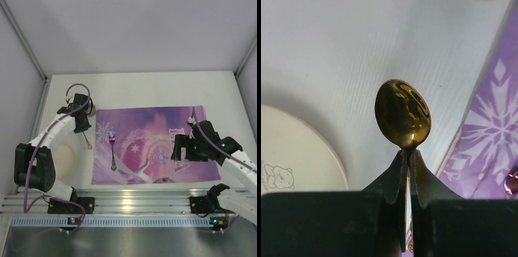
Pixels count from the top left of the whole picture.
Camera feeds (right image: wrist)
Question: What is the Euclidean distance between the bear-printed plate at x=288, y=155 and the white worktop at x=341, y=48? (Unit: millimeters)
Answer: 139

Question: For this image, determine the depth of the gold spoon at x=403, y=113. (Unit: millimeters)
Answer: 129

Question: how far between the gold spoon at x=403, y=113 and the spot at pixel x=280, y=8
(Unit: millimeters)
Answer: 171

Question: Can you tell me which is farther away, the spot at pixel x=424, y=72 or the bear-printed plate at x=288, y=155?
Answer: bear-printed plate at x=288, y=155

